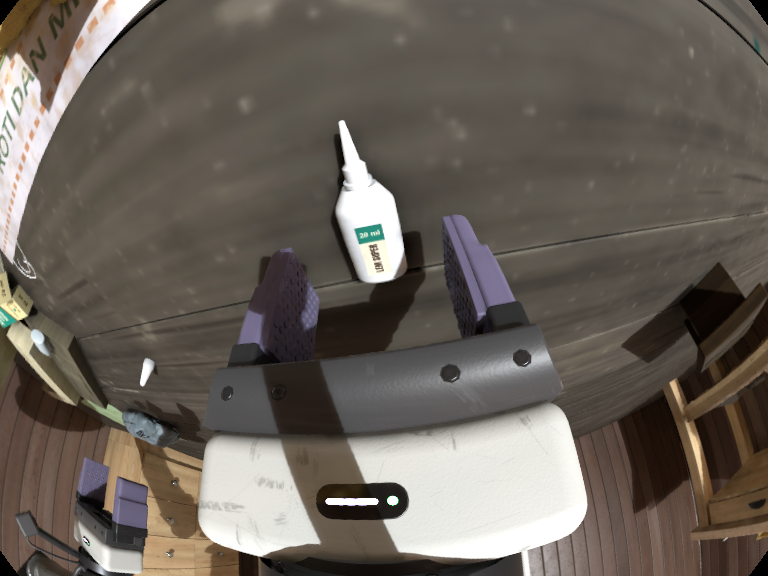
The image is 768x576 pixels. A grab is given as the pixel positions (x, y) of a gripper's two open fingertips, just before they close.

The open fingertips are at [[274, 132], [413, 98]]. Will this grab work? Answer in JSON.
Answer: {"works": false, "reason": "off_balance"}

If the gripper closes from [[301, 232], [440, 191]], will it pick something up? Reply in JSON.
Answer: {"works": true}

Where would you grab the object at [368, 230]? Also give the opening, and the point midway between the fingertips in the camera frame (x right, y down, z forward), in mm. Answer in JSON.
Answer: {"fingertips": [[316, 211], [416, 192]], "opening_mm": 51, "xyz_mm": [-9, -43, 133]}

